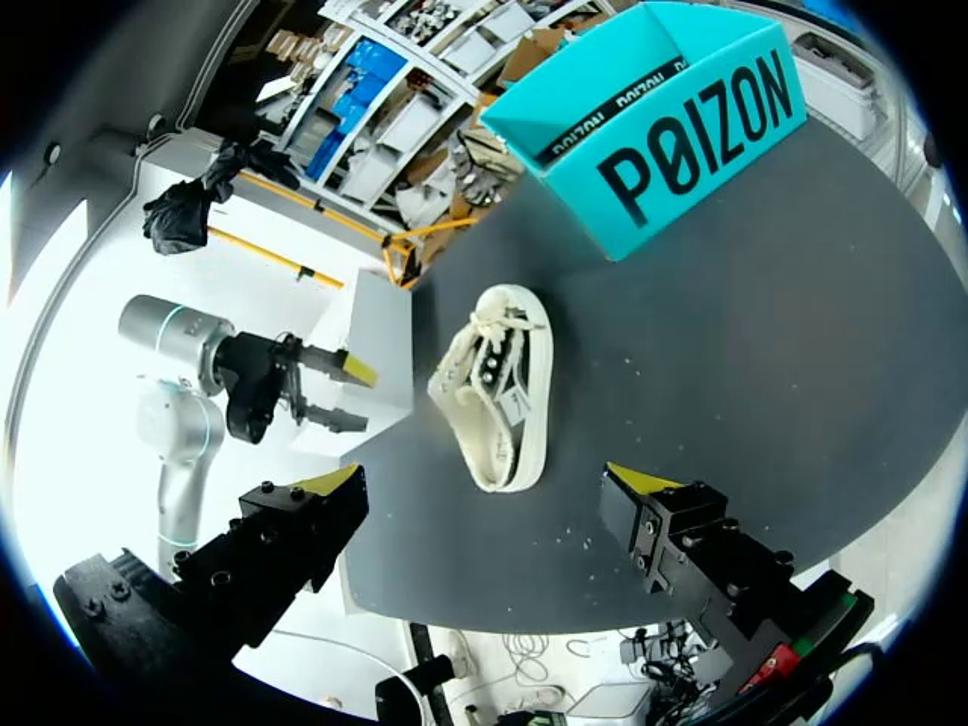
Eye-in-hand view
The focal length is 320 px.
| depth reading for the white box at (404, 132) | 64.6 inches |
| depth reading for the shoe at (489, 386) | 12.6 inches |
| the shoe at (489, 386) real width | 5.4 inches |
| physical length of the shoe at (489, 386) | 9.6 inches |
